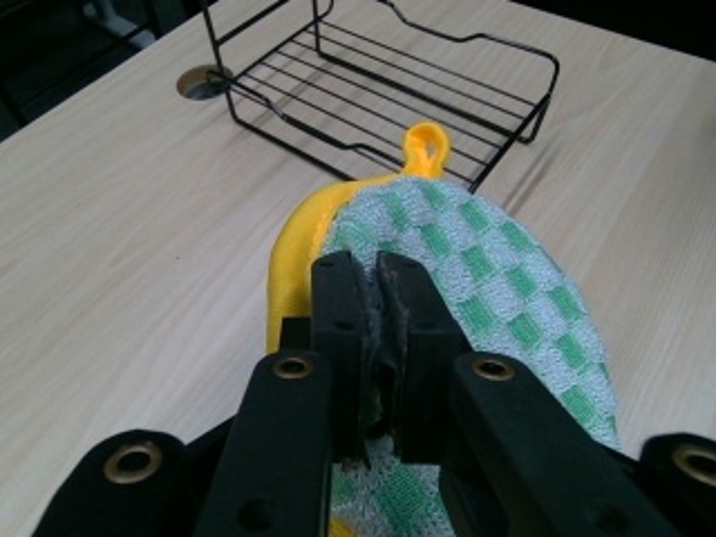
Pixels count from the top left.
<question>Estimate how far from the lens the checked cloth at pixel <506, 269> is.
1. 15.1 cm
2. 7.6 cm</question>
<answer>1</answer>
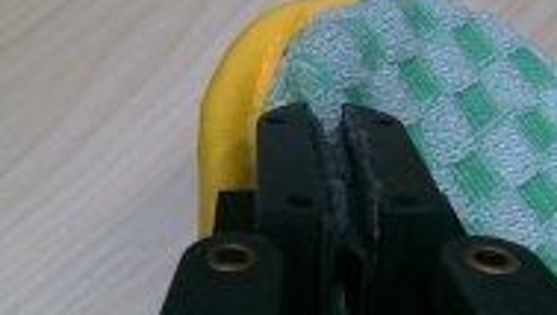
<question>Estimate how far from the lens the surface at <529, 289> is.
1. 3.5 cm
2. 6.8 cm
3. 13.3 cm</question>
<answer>2</answer>
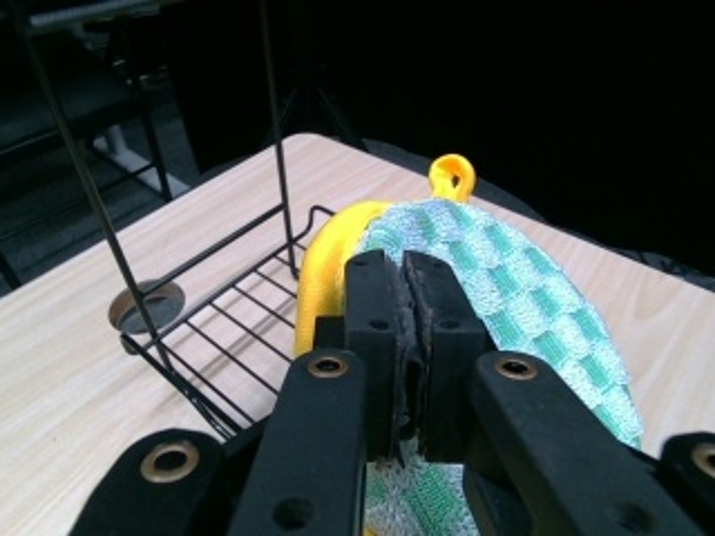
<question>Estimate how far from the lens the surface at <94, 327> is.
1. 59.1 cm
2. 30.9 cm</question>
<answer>2</answer>
